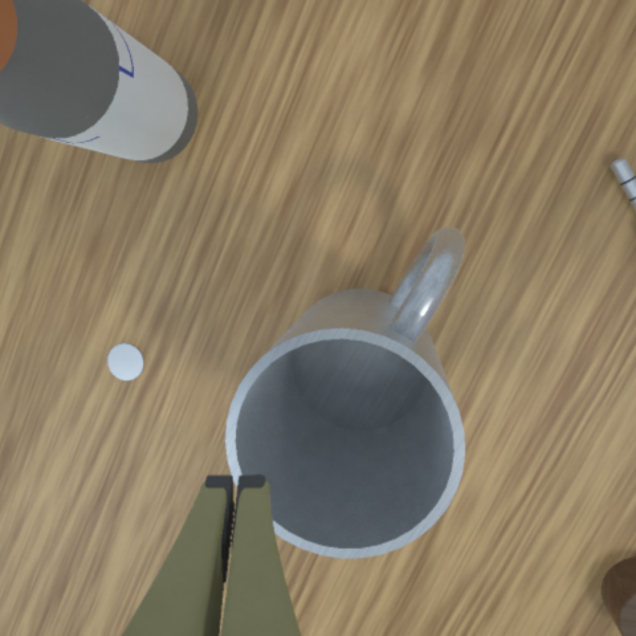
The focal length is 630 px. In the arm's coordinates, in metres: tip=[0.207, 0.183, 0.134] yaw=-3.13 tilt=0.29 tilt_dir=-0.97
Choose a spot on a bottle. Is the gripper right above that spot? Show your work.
Bottle: pixel (47, 70)
Going straight down, the gripper lands at: (318, 348)
Gap right in the image ≈ -0.064 m
Gap up in the image ≈ 0.098 m
Image right, in the arm's axes = (cos(yaw), sin(yaw)) = (cos(-3.13), sin(-3.13)) = (-1.000, -0.012)
Image up, in the arm's axes = (-sin(yaw), cos(yaw)) = (0.012, -1.000)
Move = gap right * image right + gap up * image up = -0.064 * (-1.000, -0.012) + 0.098 * (0.012, -1.000) = (0.065, -0.097) m
New position = tip + move = (0.207, 0.183) + (0.065, -0.097) = (0.272, 0.086) m
Distance to move = sqrt(0.065^2 + (-0.097)^2) = 0.117 m
Lined up (within 0.02 m)? 0.117 >= 0.02, so no
